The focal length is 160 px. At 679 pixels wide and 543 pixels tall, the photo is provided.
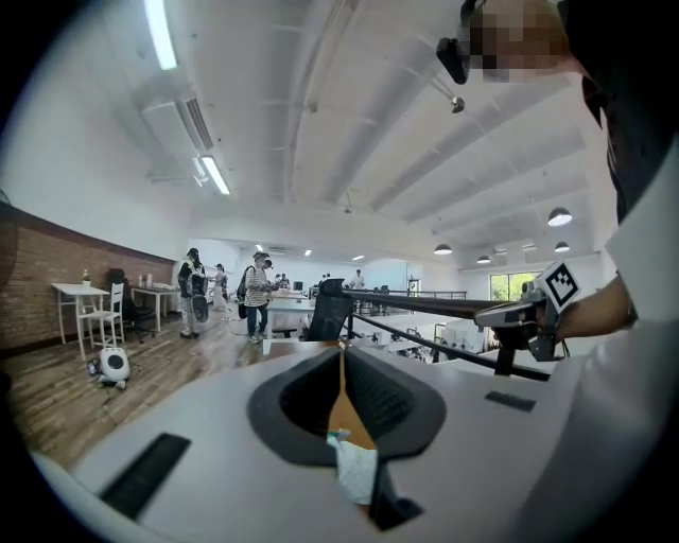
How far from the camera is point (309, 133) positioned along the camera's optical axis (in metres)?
2.22

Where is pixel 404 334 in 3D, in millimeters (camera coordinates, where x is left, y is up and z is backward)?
(-395, -409, -898)

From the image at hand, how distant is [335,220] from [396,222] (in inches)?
85.33

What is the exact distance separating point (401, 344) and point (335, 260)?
387.0cm

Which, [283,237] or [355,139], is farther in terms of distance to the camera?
[283,237]

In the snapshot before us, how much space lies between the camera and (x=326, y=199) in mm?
4518

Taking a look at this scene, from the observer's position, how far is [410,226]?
539.3cm

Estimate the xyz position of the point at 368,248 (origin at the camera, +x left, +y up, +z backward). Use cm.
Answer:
(-88.1, 61.4, -490.7)

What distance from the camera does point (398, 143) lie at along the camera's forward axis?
2478 millimetres

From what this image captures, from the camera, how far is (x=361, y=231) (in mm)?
4868

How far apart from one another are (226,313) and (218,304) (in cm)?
80.1

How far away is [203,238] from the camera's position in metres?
3.47

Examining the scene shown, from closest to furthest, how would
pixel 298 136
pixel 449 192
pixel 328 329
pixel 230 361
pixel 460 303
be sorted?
pixel 460 303 → pixel 328 329 → pixel 230 361 → pixel 298 136 → pixel 449 192

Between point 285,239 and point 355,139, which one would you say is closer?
point 355,139

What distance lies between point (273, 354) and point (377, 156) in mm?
3545

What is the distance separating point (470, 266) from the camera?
207.16 inches

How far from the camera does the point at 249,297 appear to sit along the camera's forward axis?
2.48 metres
